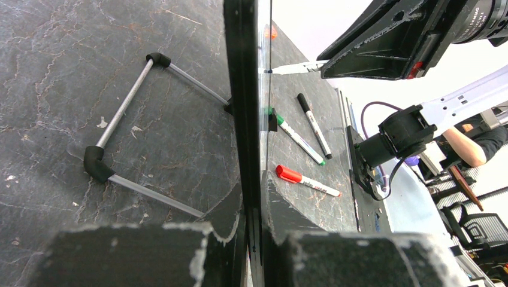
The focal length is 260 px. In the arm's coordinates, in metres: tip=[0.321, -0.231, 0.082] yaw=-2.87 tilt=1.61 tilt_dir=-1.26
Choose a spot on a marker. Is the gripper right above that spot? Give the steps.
Marker: at (318, 133)
Spot straight below the gripper: (185, 225)
Error right in the image ≈ 0.222 m
Error up in the image ≈ 0.248 m
Image right, in the arm's axes = (cos(yaw), sin(yaw)) = (cos(-2.87), sin(-2.87)) = (-0.963, -0.268)
Image up, in the arm's axes = (-sin(yaw), cos(yaw)) = (0.268, -0.963)
Move = error right × image right + error up × image up = 0.222 × (-0.963, -0.268) + 0.248 × (0.268, -0.963) = (-0.147, -0.298) m
New position = tip + move = (0.321, -0.231) + (-0.147, -0.298) = (0.174, -0.529) m
Distance to move = √((-0.147)² + (-0.298)²) = 0.332 m
Lined up (within 0.02 m)? 0.332 ≥ 0.02, so no
